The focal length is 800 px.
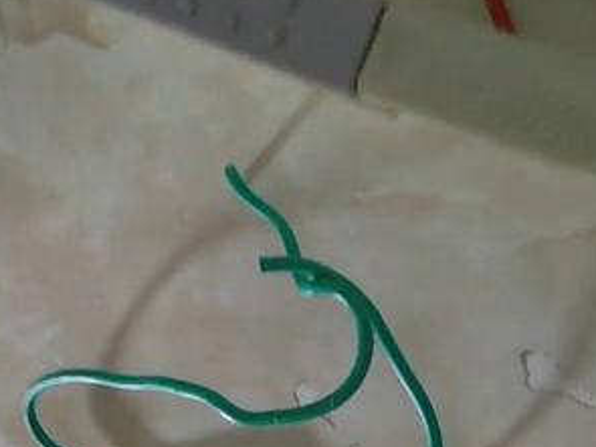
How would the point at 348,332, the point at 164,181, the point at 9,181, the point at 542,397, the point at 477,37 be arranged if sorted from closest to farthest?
1. the point at 477,37
2. the point at 542,397
3. the point at 348,332
4. the point at 164,181
5. the point at 9,181

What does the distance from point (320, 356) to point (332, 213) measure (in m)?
0.032

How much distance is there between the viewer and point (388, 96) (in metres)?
0.087

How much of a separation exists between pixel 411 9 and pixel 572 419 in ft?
0.319

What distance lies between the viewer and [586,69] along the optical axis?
0.254 feet

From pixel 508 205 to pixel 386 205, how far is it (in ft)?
0.086

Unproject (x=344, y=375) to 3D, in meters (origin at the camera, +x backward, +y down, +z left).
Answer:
(-0.173, 0.033, -0.010)

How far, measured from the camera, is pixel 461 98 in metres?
0.083

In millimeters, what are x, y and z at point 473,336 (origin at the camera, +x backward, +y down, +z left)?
(-161, 23, -36)

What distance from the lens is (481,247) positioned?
163mm

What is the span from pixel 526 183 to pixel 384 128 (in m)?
0.033

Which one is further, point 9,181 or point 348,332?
point 9,181

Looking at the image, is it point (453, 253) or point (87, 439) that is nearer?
point (453, 253)

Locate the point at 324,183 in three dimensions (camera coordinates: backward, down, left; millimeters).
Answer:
(-181, -9, -6)

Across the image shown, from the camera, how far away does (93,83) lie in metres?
0.213

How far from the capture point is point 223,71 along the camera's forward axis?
7.72 inches

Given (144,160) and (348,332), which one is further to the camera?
(144,160)

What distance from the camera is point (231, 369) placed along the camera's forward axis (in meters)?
0.185

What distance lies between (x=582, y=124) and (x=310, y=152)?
0.109 meters

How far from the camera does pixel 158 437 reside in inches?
7.55

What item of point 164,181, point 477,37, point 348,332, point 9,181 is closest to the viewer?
point 477,37

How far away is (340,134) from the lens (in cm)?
18.0

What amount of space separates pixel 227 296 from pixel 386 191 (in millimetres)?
46
